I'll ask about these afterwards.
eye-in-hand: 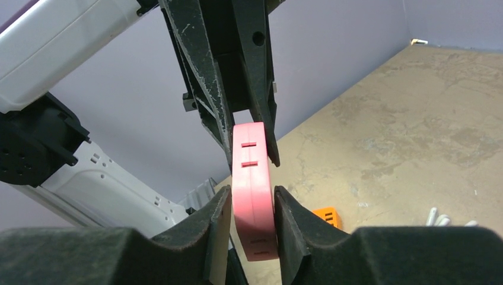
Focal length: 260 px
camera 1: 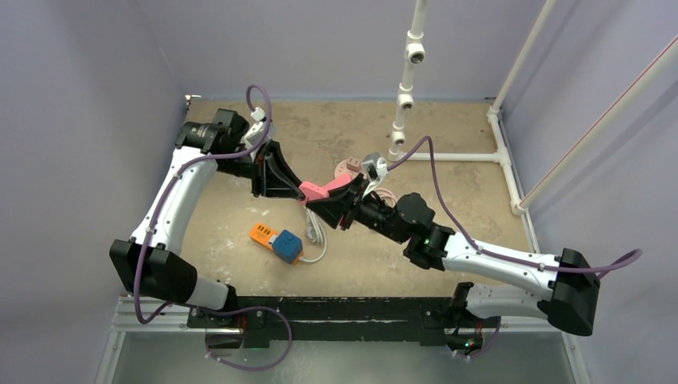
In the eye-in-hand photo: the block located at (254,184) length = 3 inches
